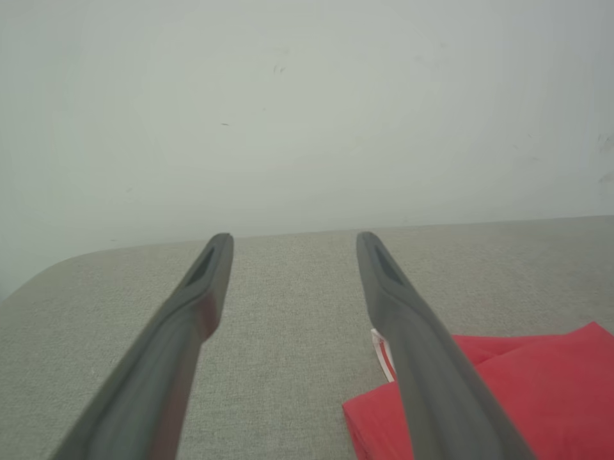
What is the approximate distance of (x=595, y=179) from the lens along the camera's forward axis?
699 mm

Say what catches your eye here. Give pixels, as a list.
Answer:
- garment (556, 390)

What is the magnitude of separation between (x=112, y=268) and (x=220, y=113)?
32.3 cm

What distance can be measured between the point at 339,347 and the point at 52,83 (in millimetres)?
647

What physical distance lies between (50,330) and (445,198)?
0.70 metres

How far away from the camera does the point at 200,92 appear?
0.55m

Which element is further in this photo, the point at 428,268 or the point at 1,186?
the point at 1,186

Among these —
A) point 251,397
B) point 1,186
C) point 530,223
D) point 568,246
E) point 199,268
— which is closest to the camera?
point 199,268

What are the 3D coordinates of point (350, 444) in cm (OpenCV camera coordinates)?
(3.0, 14.6, 21.5)

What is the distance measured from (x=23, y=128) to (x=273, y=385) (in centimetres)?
65.9

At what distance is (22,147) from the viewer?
0.57 meters

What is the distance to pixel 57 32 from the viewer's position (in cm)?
49.4

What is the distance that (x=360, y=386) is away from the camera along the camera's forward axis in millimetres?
251

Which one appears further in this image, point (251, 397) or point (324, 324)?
point (324, 324)

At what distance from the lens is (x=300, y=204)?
0.66 m

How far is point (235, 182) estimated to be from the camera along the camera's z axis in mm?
630

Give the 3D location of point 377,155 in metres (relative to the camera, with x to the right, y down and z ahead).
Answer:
(0.142, -0.151, 0.631)

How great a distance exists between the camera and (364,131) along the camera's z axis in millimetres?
608
